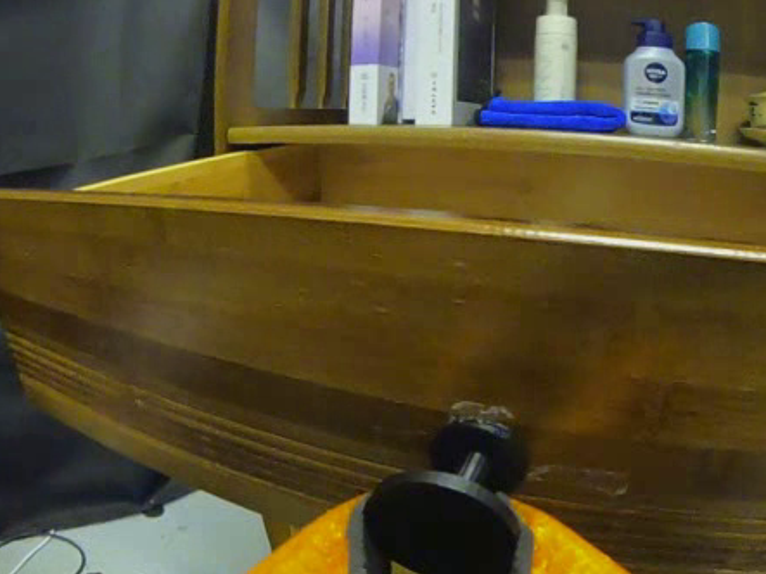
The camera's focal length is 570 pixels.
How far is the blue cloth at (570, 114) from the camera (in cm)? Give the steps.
True size ≈ 13.2 cm
Opposite edges: (481, 110), (625, 118)
Size in the image = √((625 - 481)² + (118 - 110)²) = 144 px
Depth = focal length · true size / size in the image = 570 · 13.2 / 144 = 52.2 cm
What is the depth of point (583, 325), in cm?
14.5
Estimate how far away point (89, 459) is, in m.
0.864
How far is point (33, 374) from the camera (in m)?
0.232
